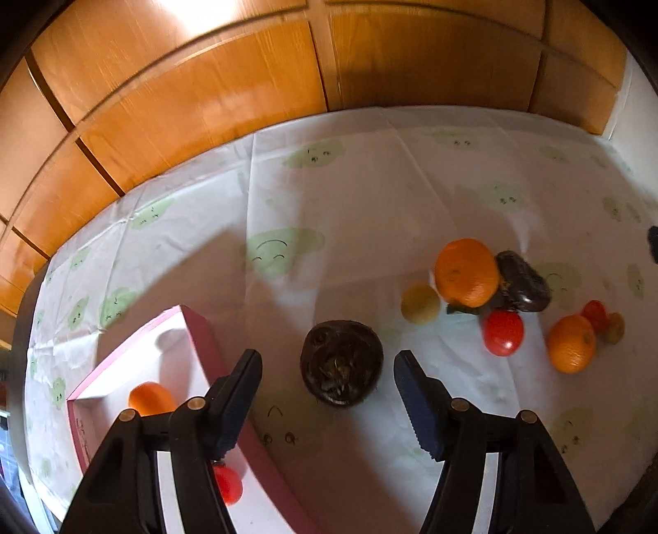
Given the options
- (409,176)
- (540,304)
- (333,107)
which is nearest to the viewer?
(540,304)

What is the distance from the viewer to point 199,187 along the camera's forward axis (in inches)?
9.52

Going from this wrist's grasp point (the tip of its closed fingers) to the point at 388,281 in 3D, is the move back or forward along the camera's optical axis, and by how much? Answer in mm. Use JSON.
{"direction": "forward", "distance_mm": 30}

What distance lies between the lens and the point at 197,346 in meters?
0.128

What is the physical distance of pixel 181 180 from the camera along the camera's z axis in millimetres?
259

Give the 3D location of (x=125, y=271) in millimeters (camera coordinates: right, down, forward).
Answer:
(-216, -16, 207)

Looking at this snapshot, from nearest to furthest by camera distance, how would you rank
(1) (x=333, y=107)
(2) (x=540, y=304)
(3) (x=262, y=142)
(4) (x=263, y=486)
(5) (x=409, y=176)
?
1. (4) (x=263, y=486)
2. (2) (x=540, y=304)
3. (5) (x=409, y=176)
4. (3) (x=262, y=142)
5. (1) (x=333, y=107)

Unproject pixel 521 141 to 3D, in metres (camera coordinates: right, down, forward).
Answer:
(0.264, -0.198, 0.223)

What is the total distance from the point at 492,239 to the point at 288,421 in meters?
0.195

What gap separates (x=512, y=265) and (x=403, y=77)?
301 millimetres

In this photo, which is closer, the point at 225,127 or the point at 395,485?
the point at 395,485

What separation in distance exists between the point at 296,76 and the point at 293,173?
0.520ft

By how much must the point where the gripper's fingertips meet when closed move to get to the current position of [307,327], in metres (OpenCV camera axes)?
(-0.012, -0.009, 0.024)

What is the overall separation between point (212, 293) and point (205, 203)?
0.111 metres

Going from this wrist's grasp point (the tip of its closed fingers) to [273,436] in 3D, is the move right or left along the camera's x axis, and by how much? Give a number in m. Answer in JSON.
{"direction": "left", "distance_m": 0.031}

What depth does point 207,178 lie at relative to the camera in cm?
24.8

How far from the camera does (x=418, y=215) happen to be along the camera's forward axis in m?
0.183

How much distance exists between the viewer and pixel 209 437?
0.061 meters

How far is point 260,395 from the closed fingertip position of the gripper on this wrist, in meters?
0.051

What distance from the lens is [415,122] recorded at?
0.247 meters

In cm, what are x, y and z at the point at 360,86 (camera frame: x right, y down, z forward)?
(4.4, -26.9, 25.8)

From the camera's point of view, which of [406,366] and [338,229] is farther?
[338,229]

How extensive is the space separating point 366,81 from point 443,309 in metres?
0.307

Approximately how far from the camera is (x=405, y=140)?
0.756ft

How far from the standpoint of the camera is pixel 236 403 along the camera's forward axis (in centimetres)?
8.1

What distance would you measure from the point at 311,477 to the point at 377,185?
220 mm
